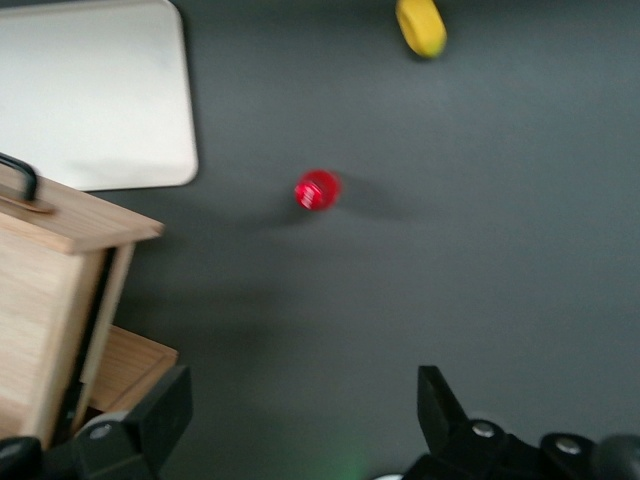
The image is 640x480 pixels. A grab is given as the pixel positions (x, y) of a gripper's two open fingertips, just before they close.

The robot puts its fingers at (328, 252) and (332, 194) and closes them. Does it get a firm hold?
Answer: No

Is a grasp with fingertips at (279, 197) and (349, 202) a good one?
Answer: Yes

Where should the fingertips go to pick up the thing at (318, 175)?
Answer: [[304, 168], [333, 215]]

